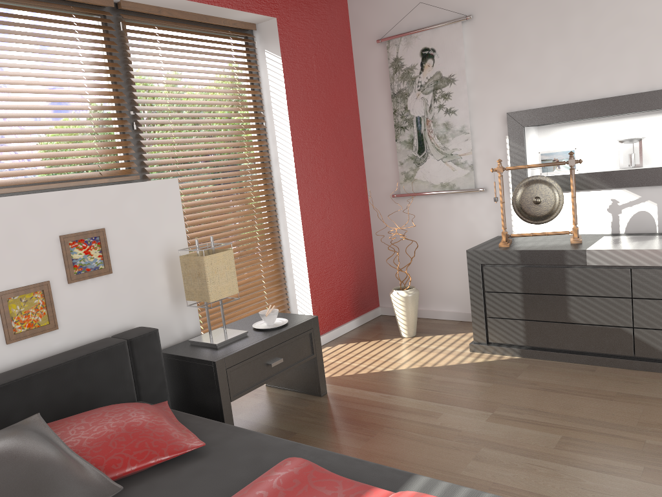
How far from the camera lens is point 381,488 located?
1539 mm

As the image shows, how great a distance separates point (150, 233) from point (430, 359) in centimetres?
172

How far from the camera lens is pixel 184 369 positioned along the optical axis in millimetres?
2546

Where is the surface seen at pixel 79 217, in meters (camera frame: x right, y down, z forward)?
(-1.05, -0.13, 2.39)

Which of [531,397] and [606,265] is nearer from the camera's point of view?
[531,397]

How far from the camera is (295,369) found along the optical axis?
305 centimetres

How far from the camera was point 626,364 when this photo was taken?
287cm

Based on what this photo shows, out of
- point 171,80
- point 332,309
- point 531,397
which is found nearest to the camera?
point 531,397

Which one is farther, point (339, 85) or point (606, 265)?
point (339, 85)

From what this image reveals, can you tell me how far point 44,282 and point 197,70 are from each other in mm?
1561

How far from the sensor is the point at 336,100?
3.99m

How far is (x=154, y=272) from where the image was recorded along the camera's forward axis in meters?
2.69

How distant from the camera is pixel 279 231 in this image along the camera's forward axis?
382cm

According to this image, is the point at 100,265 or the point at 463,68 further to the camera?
the point at 463,68

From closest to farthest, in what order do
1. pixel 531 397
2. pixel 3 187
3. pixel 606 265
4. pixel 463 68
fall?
1. pixel 3 187
2. pixel 531 397
3. pixel 606 265
4. pixel 463 68

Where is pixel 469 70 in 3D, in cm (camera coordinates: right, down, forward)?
(88, -114, 367)

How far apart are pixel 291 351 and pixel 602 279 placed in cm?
160

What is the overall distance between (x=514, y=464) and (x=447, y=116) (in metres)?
2.36

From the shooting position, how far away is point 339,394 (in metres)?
2.98

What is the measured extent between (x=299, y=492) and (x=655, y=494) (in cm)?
121

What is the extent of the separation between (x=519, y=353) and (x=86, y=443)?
2.31 meters

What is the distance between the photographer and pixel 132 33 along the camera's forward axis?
298cm

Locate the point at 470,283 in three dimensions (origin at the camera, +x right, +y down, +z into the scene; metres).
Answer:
(0.81, 0.20, 3.32)
